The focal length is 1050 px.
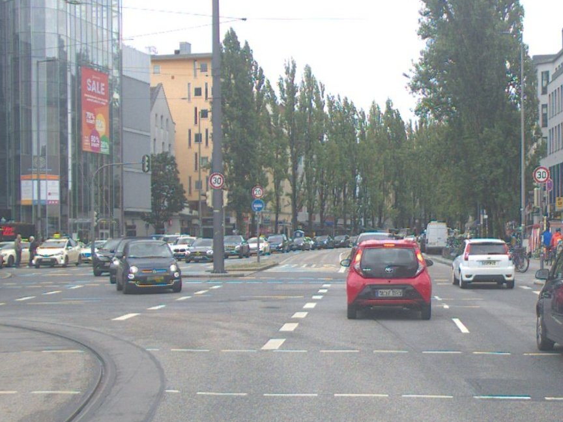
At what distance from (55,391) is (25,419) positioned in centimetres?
157

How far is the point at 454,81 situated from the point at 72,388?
70.8 metres

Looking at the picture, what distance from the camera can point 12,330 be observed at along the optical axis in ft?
62.7

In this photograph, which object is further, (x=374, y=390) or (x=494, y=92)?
(x=494, y=92)

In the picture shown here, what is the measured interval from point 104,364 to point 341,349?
10.4ft

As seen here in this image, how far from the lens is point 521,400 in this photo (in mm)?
10048

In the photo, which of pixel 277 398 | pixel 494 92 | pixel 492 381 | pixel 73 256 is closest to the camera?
pixel 277 398

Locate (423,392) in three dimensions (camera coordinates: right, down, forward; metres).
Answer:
(1.43, 1.74, 10.47)

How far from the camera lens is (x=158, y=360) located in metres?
13.4

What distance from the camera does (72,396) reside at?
34.2 feet

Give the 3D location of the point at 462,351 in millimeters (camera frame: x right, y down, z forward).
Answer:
(2482, 1836, 14257)

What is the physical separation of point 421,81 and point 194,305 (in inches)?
2245

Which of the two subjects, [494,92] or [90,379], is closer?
[90,379]

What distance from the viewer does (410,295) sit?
19.2 m

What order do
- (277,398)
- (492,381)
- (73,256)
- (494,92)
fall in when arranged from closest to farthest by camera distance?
(277,398) → (492,381) → (73,256) → (494,92)

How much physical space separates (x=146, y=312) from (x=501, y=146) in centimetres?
5902

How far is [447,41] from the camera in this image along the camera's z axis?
77162 millimetres

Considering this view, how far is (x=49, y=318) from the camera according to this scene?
2174 cm

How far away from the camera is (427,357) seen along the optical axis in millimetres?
13446

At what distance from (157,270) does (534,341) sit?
54.2 ft

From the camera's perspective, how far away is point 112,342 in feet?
52.5

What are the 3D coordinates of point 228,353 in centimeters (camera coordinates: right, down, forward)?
(-71, 183, 1421)
